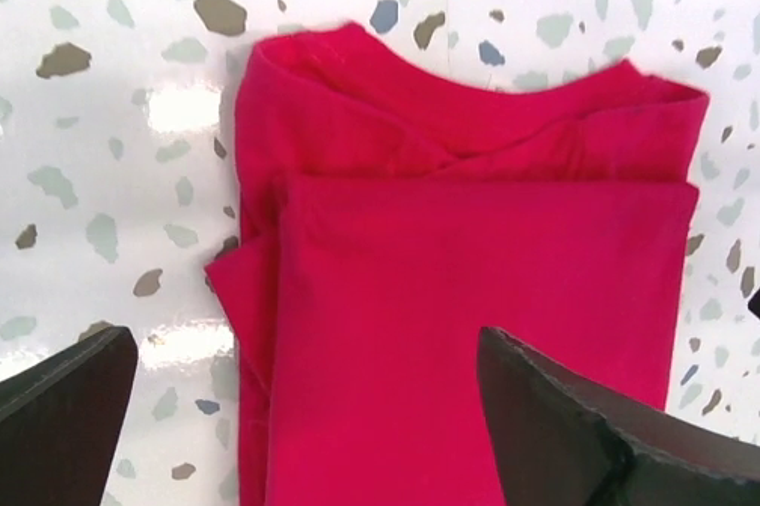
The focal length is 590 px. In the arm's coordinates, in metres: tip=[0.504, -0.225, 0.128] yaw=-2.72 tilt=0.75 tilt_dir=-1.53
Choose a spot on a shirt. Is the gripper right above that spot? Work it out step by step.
Shirt: at (447, 327)
Spot straight below the gripper: (235, 268)
Error right in the picture ~ 0.088 m
Error up in the picture ~ -0.027 m
Picture right, in the arm's axes = (cos(yaw), sin(yaw)) = (cos(-2.72), sin(-2.72)) = (-0.912, -0.409)
Picture up, in the arm's axes = (-sin(yaw), cos(yaw)) = (0.409, -0.912)
Move = error right * picture right + error up * picture up = 0.088 * (-0.912, -0.409) + (-0.027) * (0.409, -0.912) = (-0.091, -0.011) m
Goal = tip + move = (0.504, -0.225) + (-0.091, -0.011) = (0.413, -0.236) m
Distance to move = sqrt((-0.091)**2 + (-0.011)**2) = 0.092 m
Lined up (within 0.02 m)? 0.092 >= 0.02, so no
